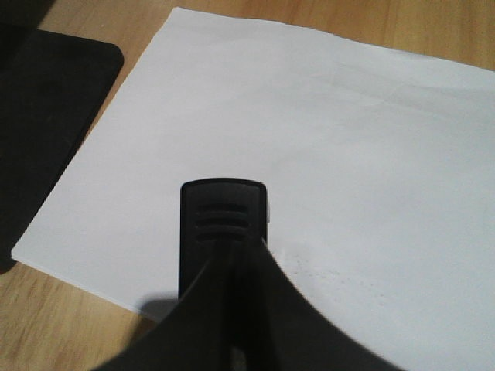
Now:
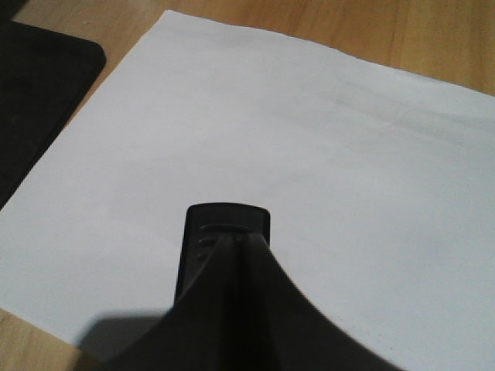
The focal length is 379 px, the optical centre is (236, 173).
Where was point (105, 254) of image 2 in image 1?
[136, 230]
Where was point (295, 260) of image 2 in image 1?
[298, 227]
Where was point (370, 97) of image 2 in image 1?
[364, 76]
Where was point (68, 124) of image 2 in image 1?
[96, 120]
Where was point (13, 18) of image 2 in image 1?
[39, 27]
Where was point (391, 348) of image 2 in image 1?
[382, 296]
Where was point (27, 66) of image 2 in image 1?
[56, 70]
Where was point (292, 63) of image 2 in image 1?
[292, 50]
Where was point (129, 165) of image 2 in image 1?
[151, 153]
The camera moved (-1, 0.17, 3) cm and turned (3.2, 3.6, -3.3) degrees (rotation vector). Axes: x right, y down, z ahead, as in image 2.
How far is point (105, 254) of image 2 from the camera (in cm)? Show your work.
Match in image 1: (136, 230)
Lens distortion: small
Corrected for the turn = (136, 230) rotated by (-3.2, -3.6, 3.3) degrees = (105, 246)
Shift in y = 246 - 254 = -8 px, too small to triangulate
Depth ~ 20.6 cm
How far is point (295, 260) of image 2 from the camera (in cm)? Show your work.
Match in image 1: (298, 227)
Lens distortion: small
Corrected for the turn = (298, 227) rotated by (-3.2, -3.6, 3.3) degrees = (270, 251)
Shift in x = 270 - 295 = -25 px
Pixels from centre = 270 - 236 = 34 px
Depth = (focal length * move right - pixels from centre * move ahead) / shift = (379 * (-1) - 34 * 3) / (-25) = (-379 - 102) / (-25) = -481 / (-25) = 19.2 cm
